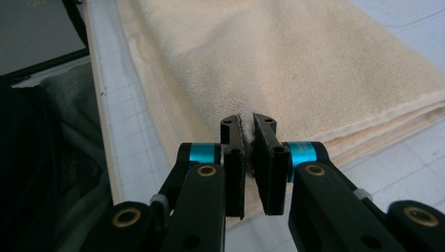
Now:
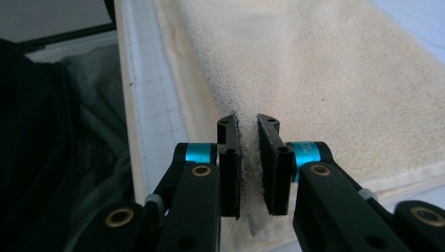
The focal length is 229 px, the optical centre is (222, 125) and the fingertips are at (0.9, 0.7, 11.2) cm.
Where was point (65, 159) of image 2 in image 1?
[48, 175]
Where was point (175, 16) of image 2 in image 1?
[139, 25]
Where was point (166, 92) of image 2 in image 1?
[134, 97]
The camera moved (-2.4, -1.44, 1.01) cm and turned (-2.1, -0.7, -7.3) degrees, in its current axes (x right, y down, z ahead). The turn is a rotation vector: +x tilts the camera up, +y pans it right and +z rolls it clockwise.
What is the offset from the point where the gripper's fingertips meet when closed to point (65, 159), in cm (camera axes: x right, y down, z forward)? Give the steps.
Match in image 1: (48, 175)
Lens distortion: small
With the camera's turn undone = (48, 175) rotated by (2.1, 0.7, 7.3) degrees = (49, 144)
Shift in x = 49 - 65 = -16 px
Pixels from centre = 49 - 222 = -173 px
Depth = (focal length · move right - pixels from centre · move ahead) / shift = (229 · (-2.4) - (-173) · 1.01) / (-16) = (-549.6 - (-174.73)) / (-16) = -374.87 / (-16) = 23.4 cm
Right of the camera ≈ -16.2 cm
Down from the camera ≈ 3.5 cm
From the fingertips = (right, down, depth) - fingertips = (-16.2, 3.5, 23.4) - (0.9, 0.7, 11.2) = (-17.1, 2.8, 12.2) cm
Between the fingers? no
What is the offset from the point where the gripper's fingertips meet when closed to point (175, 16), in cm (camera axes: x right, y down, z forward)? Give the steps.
Match in image 1: (139, 25)
Lens distortion: small
With the camera's turn undone = (139, 25) rotated by (2.1, 0.7, 7.3) degrees = (155, 6)
Shift in x = 155 - 175 = -20 px
Pixels from centre = 155 - 222 = -67 px
Depth = (focal length · move right - pixels from centre · move ahead) / shift = (229 · (-2.4) - (-67) · 1.01) / (-20) = (-549.6 - (-67.67)) / (-20) = -481.93 / (-20) = 24.1 cm
Right of the camera = (x - centre x) · depth / focal length = (175 - 222) · 24.1 / 229 = -4.9 cm
Down from the camera = (y - centre y) · depth / focal length = (16 - 125) · 24.1 / 229 = -11.5 cm
From the fingertips = (right, down, depth) - fingertips = (-4.9, -11.5, 24.1) - (0.9, 0.7, 11.2) = (-5.8, -12.2, 12.9) cm
Between the fingers? no
